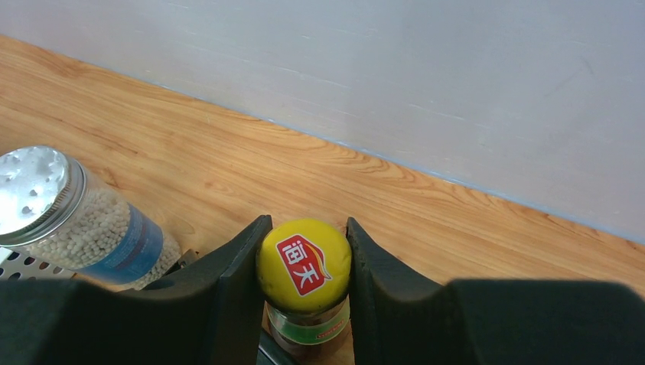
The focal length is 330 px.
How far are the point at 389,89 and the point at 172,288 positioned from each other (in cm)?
23.9

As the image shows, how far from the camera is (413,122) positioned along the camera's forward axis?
289mm

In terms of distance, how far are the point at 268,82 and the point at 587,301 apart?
325 millimetres

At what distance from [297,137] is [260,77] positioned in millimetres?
77

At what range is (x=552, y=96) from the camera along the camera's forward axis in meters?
0.22

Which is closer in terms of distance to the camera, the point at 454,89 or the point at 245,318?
the point at 245,318

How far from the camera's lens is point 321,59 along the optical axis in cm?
27.3

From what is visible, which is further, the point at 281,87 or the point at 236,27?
the point at 281,87

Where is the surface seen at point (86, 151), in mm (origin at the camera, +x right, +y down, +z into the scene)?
(-274, -37, 377)

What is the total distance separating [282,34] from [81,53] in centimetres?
34.4

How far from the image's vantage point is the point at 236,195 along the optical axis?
1.108 feet

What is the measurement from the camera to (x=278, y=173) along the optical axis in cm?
34.8

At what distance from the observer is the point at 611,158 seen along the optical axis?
23.6 cm

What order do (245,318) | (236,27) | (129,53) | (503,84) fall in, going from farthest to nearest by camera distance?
(129,53)
(236,27)
(503,84)
(245,318)

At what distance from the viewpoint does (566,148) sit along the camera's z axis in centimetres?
24.4

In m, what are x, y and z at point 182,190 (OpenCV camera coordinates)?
(-0.147, 0.008, 0.345)

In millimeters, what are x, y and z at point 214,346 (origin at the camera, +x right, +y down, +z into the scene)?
(-24, 36, 72)

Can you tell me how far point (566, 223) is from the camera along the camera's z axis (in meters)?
0.30

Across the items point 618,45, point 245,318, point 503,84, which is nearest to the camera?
point 245,318

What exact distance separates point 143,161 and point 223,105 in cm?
11.2

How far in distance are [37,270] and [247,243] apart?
26.7 centimetres

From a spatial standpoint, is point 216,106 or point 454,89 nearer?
point 454,89

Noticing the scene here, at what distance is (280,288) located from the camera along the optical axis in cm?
10.4
